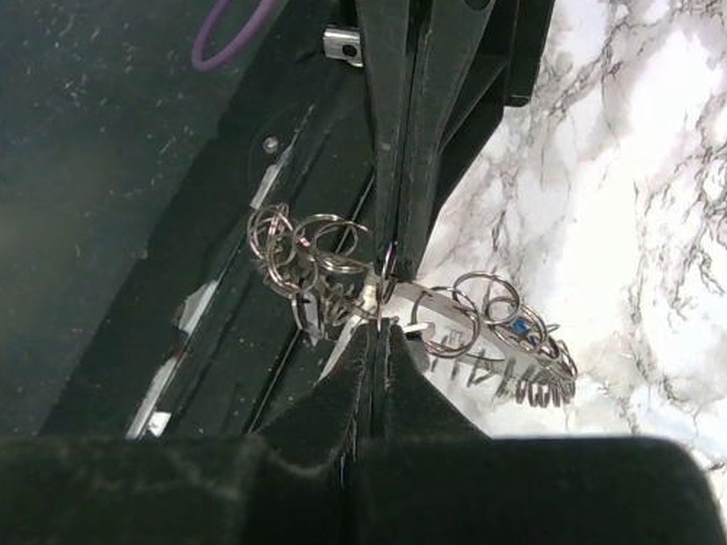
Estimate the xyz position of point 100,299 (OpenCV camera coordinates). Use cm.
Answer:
(-18.0, 1.8, 40.5)

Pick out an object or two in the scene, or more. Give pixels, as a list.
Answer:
- keyring (495, 335)

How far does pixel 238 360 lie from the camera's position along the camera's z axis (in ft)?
1.256

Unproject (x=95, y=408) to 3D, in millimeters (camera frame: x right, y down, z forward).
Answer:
(-174, 88, 383)

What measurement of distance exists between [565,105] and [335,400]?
37.3 cm

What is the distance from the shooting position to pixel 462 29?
0.142 meters

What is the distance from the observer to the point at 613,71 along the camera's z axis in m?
0.407

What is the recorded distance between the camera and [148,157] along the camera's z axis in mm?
432

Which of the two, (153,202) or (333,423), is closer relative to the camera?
(333,423)

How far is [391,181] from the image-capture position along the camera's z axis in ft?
0.520

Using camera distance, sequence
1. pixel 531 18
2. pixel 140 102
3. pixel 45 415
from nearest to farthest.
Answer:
pixel 531 18
pixel 45 415
pixel 140 102

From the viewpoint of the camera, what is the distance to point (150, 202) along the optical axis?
0.421 m

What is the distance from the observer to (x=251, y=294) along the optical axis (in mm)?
393

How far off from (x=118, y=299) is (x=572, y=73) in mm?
364

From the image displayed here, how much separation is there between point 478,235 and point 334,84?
0.160 meters

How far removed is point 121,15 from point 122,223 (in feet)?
0.611

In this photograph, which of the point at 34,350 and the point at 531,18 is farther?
the point at 34,350

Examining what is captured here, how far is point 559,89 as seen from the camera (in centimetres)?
40.8
